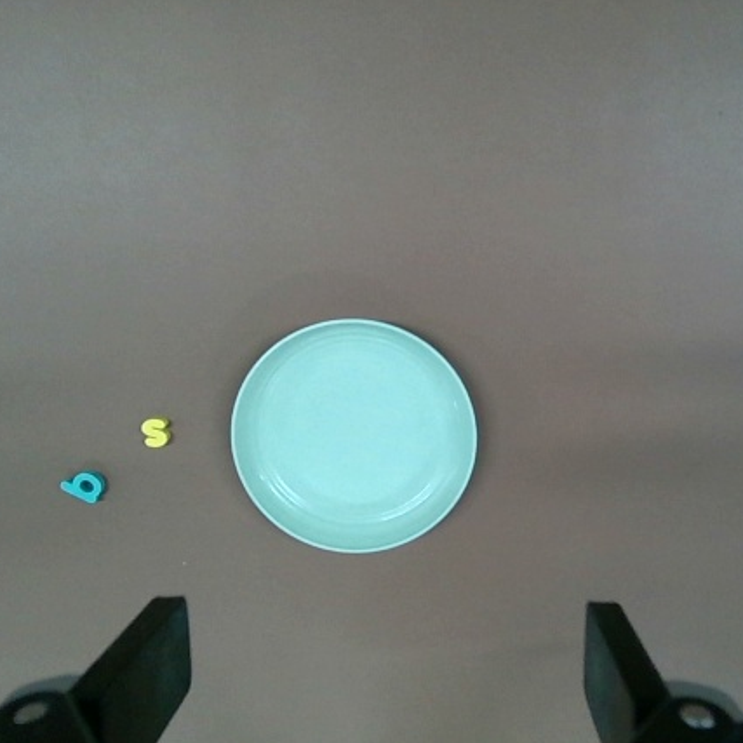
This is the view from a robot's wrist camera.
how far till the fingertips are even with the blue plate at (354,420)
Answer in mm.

396 millimeters.

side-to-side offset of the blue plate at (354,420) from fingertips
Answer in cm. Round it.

5 centimeters to the left.

